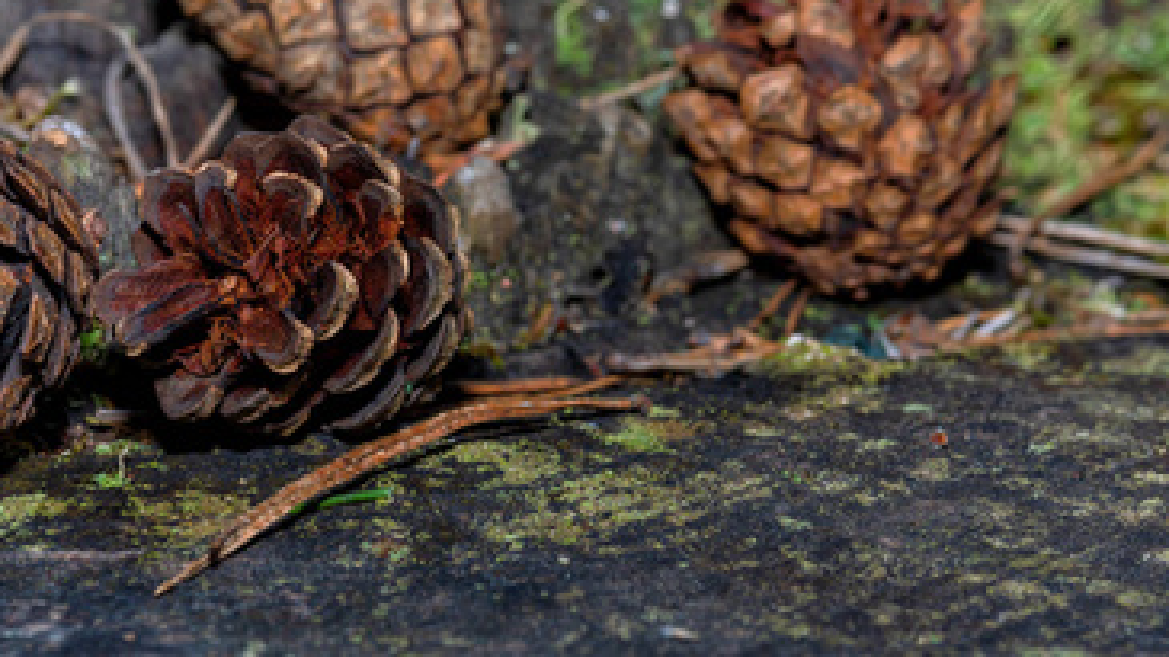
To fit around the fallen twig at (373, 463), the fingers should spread 0.1 inches.
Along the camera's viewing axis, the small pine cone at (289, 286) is 7.2 inches out.
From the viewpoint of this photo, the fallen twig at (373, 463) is 7.2 inches away.
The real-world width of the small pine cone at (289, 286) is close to 1.4 inches.
